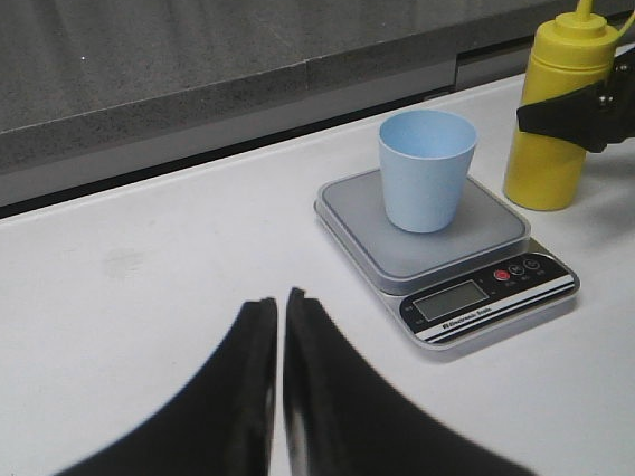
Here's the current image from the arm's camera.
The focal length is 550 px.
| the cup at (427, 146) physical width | 6.4 cm |
